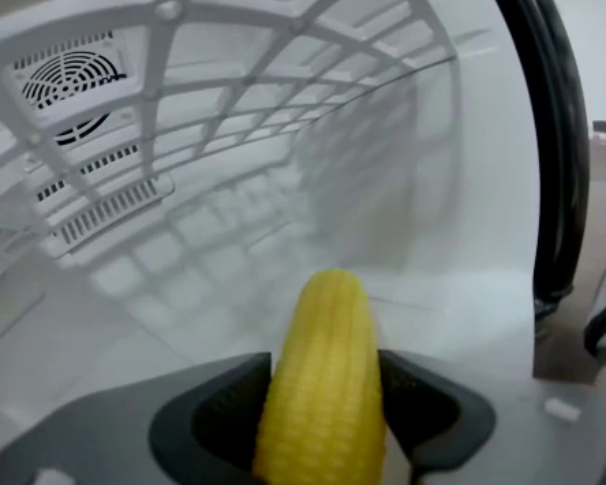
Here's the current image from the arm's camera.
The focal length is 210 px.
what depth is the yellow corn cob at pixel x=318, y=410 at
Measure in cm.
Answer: about 7.1 cm
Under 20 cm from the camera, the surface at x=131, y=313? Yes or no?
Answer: yes
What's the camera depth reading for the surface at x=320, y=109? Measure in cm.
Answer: about 16.3 cm
